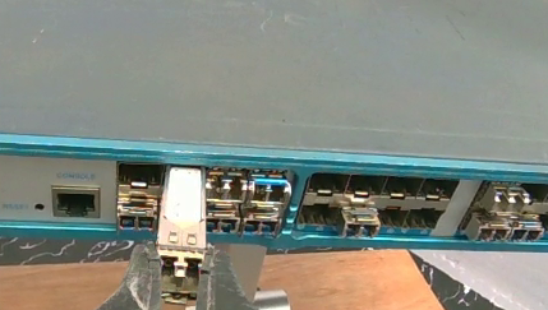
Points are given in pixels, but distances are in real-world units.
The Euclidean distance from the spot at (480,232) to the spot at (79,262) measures 41.1 centimeters.
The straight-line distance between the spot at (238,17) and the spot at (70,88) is 10.8 centimeters.
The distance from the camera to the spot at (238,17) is 27.8 centimeters.
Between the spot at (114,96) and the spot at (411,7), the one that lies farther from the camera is the spot at (411,7).
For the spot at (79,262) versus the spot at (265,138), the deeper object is the spot at (79,262).
